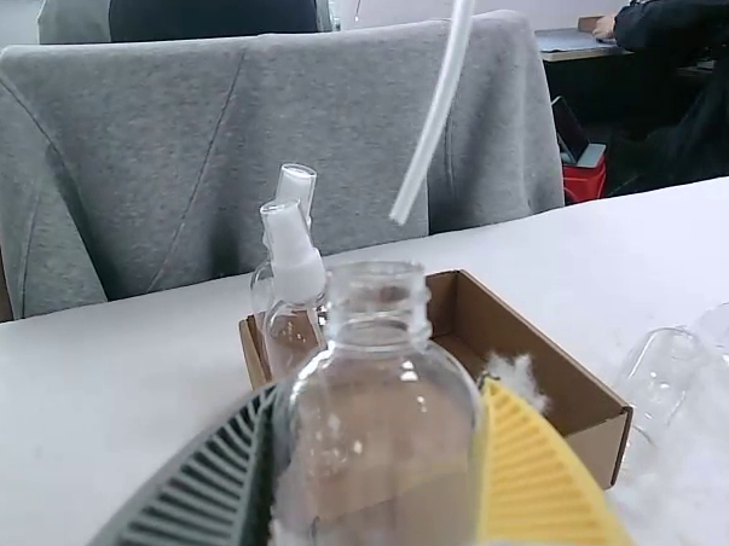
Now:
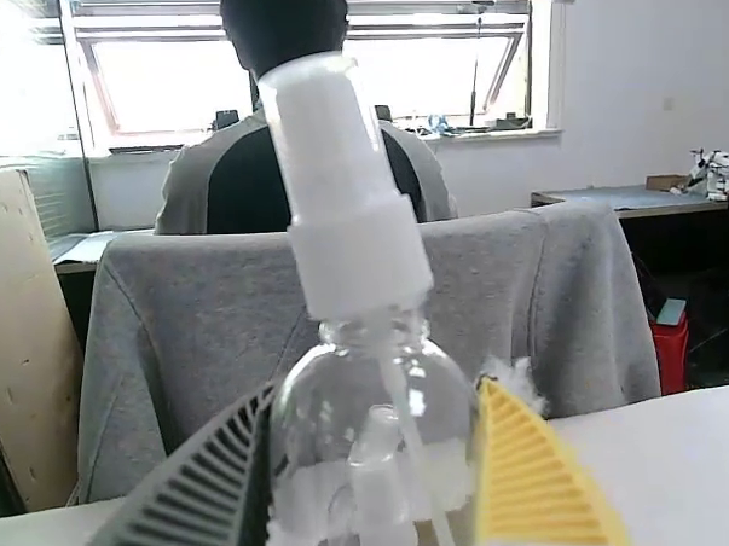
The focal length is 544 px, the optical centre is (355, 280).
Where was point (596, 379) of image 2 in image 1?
[504, 192]
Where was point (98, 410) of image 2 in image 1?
[18, 230]
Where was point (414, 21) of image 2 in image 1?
out of view
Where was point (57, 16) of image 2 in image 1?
out of view
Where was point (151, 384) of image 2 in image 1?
[70, 204]
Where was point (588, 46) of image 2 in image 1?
out of view
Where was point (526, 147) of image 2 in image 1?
out of view
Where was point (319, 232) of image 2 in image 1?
moved
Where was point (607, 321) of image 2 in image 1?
[517, 136]
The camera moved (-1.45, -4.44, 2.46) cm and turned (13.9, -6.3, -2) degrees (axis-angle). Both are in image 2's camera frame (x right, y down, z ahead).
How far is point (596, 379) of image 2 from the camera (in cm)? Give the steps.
In image 1: (504, 192)
Lens distortion: small
Without the rotation = (504, 192) rotated by (-13.9, 6.3, 2) degrees = (570, 331)
Shift in y = 331 − 379 = -48 px
Pixels from centre = 331 − 280 = 51 px
Depth = (focal length × move down − pixels from centre × move ahead) ÷ shift = (544 × (-4.44) − 51 × 2.46) ÷ (-48) = (-2415.36 − 125.46) ÷ (-48) = -2540.82 ÷ (-48) = 52.9 cm
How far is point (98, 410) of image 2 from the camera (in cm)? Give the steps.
In image 1: (18, 230)
Lens distortion: small
Without the rotation = (18, 230) rotated by (-13.9, 6.3, 2) degrees = (94, 352)
Shift in y = 352 − 410 = -58 px
Pixels from centre = 352 − 280 = 72 px
Depth = (focal length × move down − pixels from centre × move ahead) ÷ shift = (544 × (-4.44) − 72 × 2.46) ÷ (-58) = (-2415.36 − 177.12) ÷ (-58) = -2592.48 ÷ (-58) = 44.7 cm
